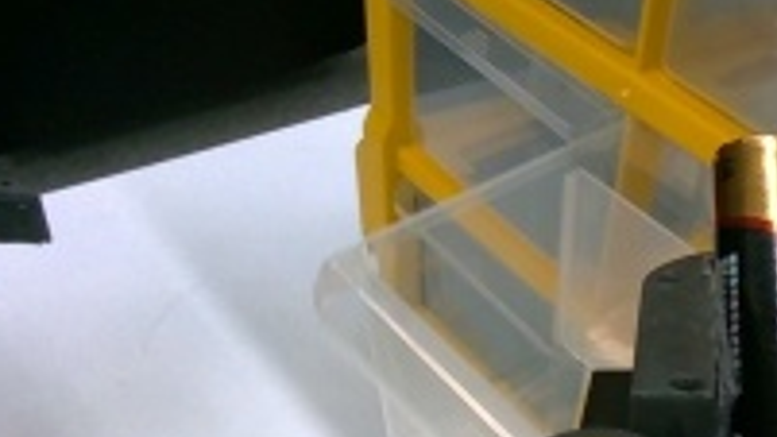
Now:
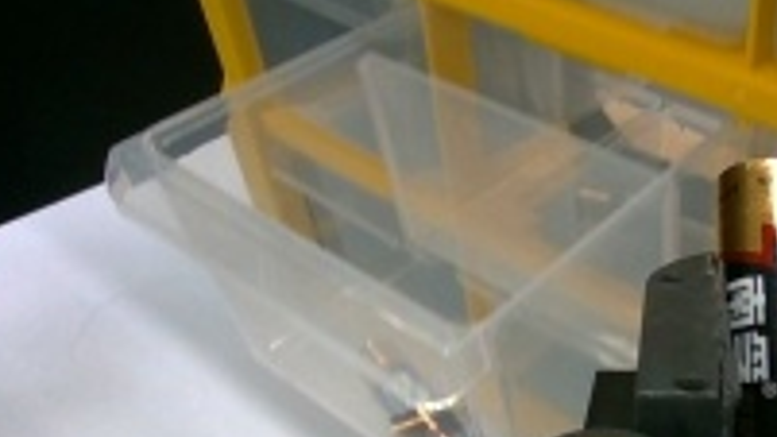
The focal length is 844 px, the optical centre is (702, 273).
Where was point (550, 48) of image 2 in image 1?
hidden
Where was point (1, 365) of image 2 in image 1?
[72, 340]
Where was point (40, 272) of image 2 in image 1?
[122, 241]
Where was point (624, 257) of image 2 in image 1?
out of view
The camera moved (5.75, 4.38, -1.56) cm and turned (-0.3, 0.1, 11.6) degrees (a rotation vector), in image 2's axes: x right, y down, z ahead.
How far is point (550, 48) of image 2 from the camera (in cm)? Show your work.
Match in image 1: hidden, so can't triangulate
Depth ≈ 25.0 cm
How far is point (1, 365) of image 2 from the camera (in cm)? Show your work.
Match in image 1: (72, 340)
Lens distortion: small
Without the rotation = (72, 340) rotated by (0.3, -0.1, -11.6) degrees = (96, 461)
Disparity in y = 461 - 365 = 96 px
Pixels from centre = 461 - 273 = 188 px
Depth = (focal length * move down - pixels from centre * move ahead) / disparity = (844 * 4.38 - 188 * (-1.56)) / 96 = (3696.72 - (-293.28)) / 96 = 3990 / 96 = 41.6 cm
